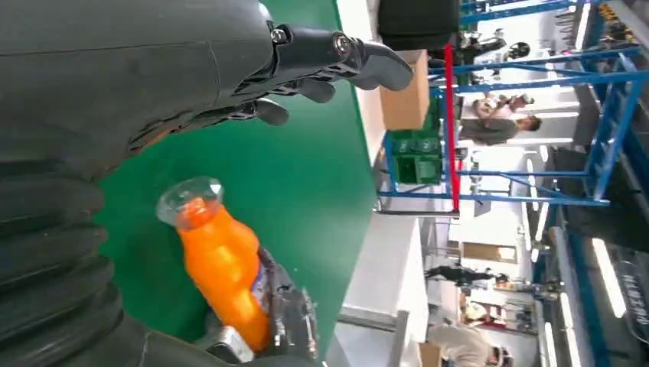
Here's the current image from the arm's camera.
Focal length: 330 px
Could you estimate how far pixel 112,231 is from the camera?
252 mm
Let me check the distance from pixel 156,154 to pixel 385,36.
813 mm
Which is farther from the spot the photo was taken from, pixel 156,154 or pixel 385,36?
pixel 385,36
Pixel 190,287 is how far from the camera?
324 mm
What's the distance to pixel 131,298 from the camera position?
266 mm
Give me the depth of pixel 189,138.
322 mm
